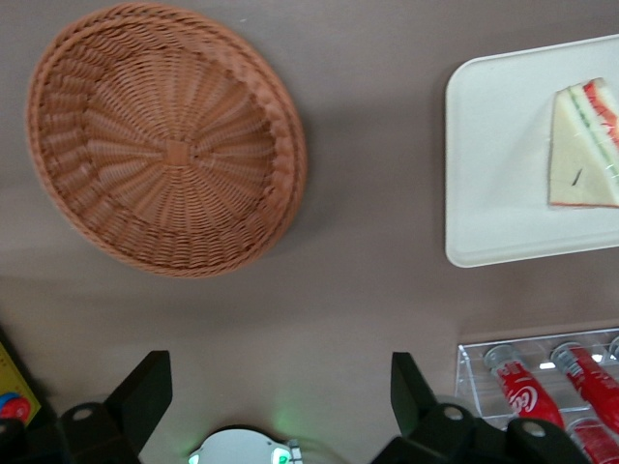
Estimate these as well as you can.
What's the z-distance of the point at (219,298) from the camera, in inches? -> It's 21.5 in away.
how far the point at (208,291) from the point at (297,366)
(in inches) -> Around 7.7 in, point to point.
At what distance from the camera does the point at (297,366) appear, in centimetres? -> Its depth is about 61.1 cm.
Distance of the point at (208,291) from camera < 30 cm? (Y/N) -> N
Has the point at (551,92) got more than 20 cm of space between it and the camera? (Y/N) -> Y
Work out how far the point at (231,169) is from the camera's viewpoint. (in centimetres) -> Depth: 44.6 cm.
